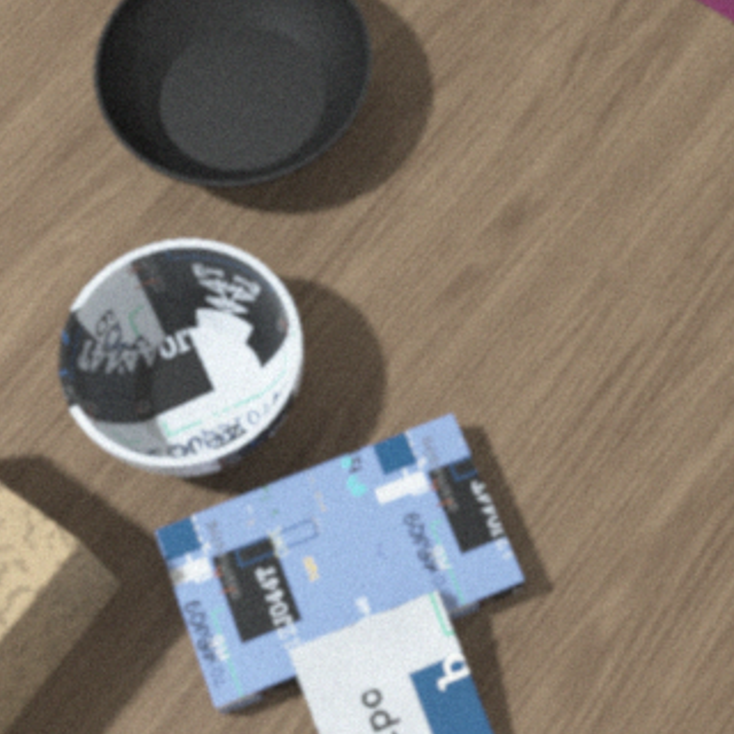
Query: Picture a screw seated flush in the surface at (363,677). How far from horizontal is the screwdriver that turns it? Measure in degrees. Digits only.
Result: 73
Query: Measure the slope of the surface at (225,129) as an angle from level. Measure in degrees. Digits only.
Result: 0
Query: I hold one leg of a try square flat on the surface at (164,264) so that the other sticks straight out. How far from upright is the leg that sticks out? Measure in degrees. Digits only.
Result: 83
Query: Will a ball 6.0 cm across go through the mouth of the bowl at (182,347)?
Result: yes
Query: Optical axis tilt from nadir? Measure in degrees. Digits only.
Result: 21
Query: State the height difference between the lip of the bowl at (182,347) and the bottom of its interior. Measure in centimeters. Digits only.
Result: 4.5
